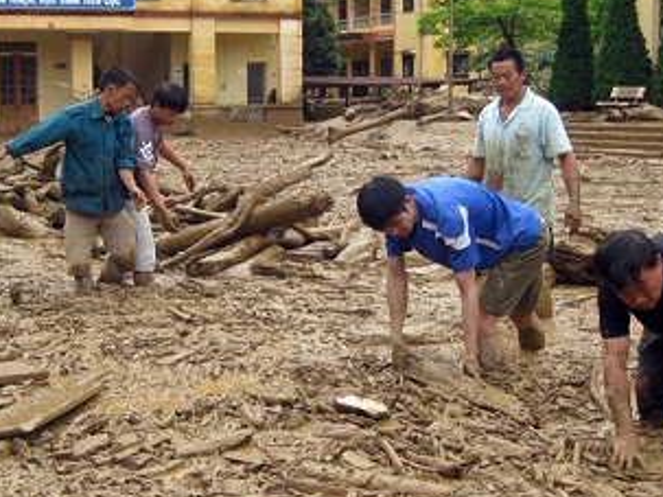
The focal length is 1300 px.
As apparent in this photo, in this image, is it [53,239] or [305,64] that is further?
[305,64]

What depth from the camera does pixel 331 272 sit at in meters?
11.2

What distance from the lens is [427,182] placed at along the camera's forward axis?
6751mm

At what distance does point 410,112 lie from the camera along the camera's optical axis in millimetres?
33347

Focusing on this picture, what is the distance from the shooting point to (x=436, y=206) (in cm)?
647

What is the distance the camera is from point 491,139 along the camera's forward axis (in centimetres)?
787

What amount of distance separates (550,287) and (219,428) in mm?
4296

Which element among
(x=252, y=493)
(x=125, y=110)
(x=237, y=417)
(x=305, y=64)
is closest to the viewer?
(x=252, y=493)

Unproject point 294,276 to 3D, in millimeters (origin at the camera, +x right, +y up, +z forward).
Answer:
(-311, -238, 10913)

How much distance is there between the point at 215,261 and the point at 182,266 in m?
0.28

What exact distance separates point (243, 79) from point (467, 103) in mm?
10521

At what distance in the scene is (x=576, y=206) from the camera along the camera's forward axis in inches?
307

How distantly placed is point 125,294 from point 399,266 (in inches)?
130

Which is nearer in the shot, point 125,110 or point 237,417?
point 237,417

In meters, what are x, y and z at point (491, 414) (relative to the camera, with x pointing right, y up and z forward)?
(0.77, -0.81, 6.33)

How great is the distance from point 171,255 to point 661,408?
6.14 m

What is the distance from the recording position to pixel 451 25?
39.6m

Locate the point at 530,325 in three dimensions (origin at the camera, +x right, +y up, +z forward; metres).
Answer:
(1.17, -0.45, 7.66)

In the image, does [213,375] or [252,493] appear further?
[213,375]

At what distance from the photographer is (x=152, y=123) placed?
9.75 m

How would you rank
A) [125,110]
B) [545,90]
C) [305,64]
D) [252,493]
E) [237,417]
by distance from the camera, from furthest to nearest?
1. [305,64]
2. [545,90]
3. [125,110]
4. [237,417]
5. [252,493]

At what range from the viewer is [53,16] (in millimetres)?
37713

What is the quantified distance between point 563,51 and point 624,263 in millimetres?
29154
